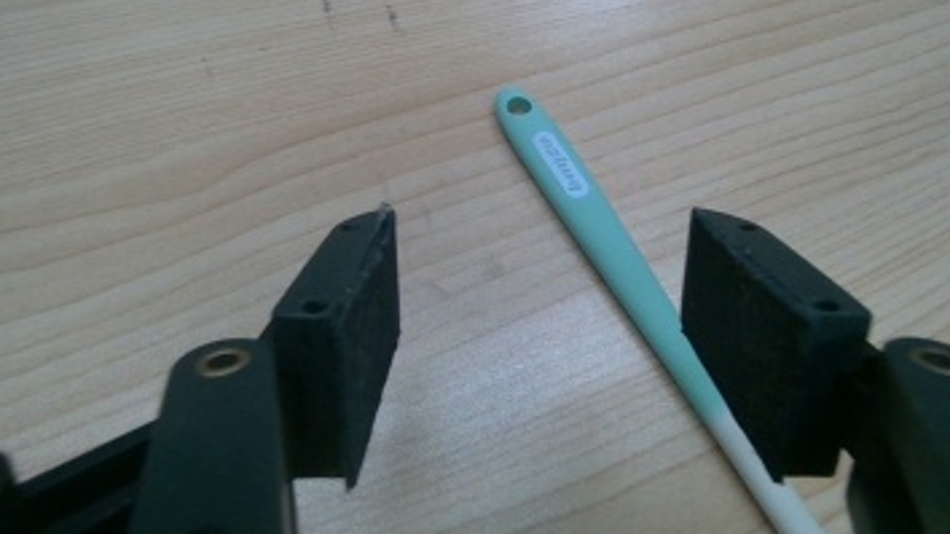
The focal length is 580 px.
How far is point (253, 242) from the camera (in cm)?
16.0
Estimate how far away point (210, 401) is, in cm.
6.2
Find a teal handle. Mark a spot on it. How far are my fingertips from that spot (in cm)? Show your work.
Where the fingertips would meet: at (533, 259), depth ≈ 11.4 cm
Teal handle: at (551, 159), depth ≈ 16.8 cm
Forward = object depth - fingertip depth = 16.8 - 11.4 = 5.4 cm
Right of the fingertips ≈ 1.0 cm
Down from the fingertips ≈ -2.5 cm
Total distance = √(forward² + right² + down²) = √(5.4² + 1.0² + (-2.5)²) = 6.0 cm
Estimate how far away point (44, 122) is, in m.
0.177
